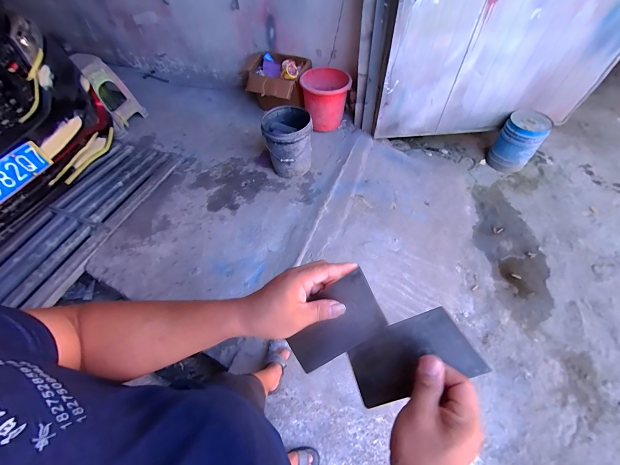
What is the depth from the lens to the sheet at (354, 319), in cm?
32.7
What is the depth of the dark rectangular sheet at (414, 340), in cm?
30.6
